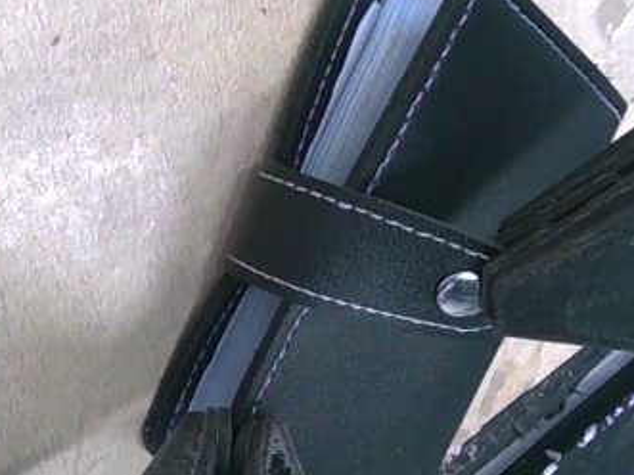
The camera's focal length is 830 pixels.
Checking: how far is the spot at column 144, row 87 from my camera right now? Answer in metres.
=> Approx. 0.141 metres
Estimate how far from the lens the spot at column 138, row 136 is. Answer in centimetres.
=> Approx. 14.2 centimetres
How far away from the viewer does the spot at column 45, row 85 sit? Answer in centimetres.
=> Approx. 12.9 centimetres
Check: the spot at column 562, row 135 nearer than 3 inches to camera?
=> Nope
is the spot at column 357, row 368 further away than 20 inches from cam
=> Nope
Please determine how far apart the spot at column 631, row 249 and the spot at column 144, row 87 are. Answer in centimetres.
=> Approx. 8.2 centimetres
